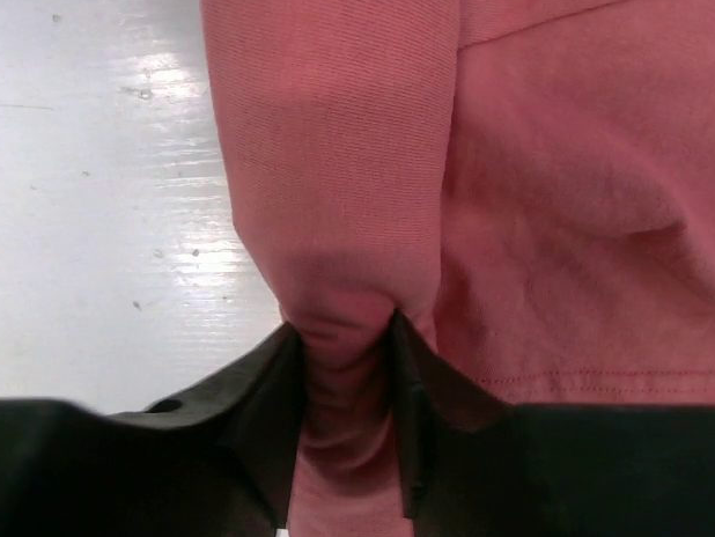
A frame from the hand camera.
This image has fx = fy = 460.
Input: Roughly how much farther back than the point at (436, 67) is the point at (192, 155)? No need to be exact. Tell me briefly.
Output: Just about 38 mm.
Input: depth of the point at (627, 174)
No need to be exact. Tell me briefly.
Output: Depth: 128 mm.
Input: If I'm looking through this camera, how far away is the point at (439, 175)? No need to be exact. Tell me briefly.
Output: I'd say 129 mm.
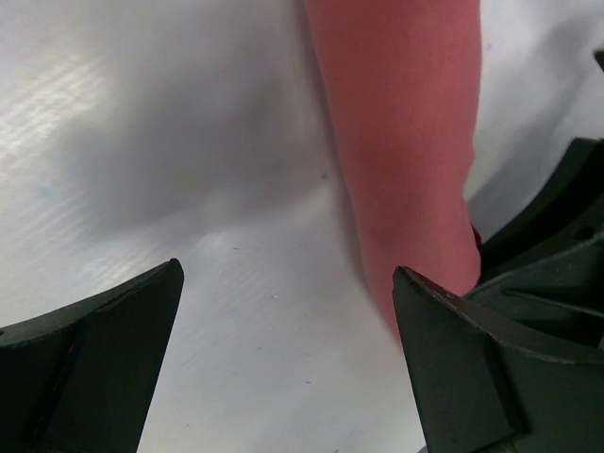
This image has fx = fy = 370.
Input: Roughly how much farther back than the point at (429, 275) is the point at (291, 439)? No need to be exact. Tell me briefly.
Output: Just about 74 mm.
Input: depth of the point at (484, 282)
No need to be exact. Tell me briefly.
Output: Depth: 197 mm.
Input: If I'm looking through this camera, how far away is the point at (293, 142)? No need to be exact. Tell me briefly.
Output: I'd say 188 mm.
